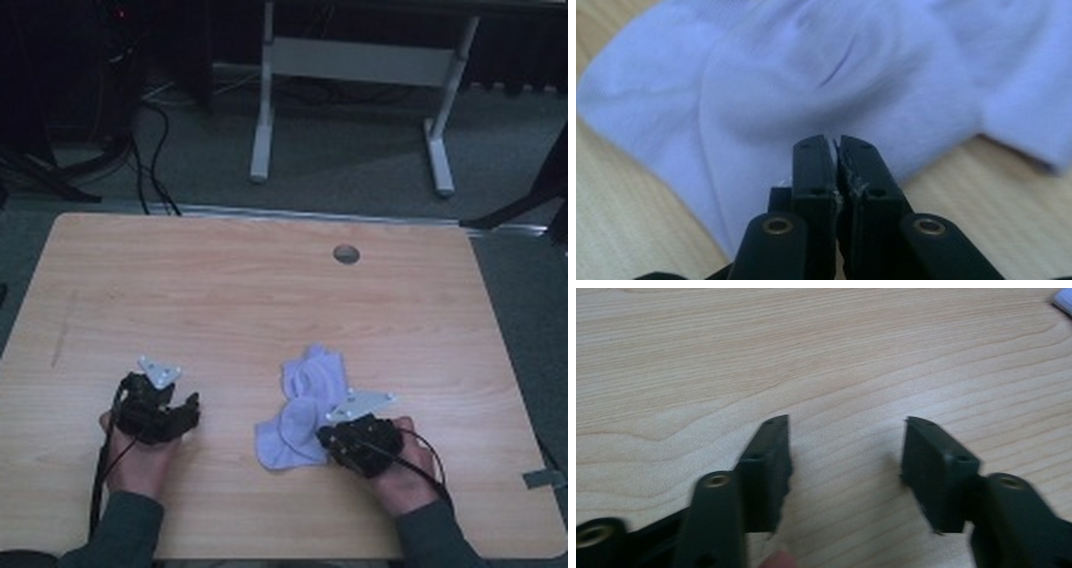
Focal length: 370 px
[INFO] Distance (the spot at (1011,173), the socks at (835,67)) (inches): 2.8
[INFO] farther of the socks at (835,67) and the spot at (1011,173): spot at (1011,173)
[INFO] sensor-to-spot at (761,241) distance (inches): 2.6
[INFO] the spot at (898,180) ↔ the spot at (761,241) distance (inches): 1.9
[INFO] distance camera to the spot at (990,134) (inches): 4.8
